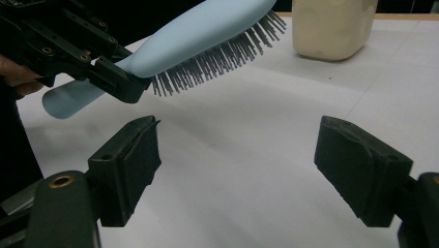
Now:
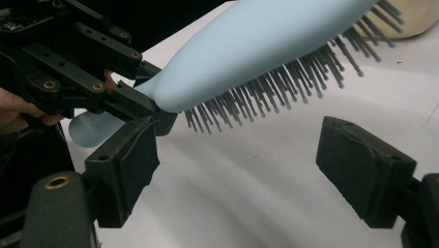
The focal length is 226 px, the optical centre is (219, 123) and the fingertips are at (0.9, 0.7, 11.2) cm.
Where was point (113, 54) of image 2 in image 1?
[93, 37]
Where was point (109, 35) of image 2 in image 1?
[90, 22]
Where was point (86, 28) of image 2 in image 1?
[71, 14]
